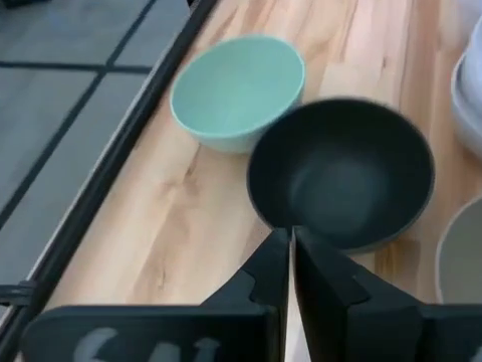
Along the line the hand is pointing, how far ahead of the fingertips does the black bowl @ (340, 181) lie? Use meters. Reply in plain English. Along the tool axis, the black bowl @ (340, 181) sits beyond the tool tip by 0.20 meters.
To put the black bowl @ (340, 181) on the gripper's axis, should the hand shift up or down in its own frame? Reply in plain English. To aim directly at the black bowl @ (340, 181), the end effector must shift, in its own frame, down.
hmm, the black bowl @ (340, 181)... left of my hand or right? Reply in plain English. From the hand's current position, the black bowl @ (340, 181) is to the right.
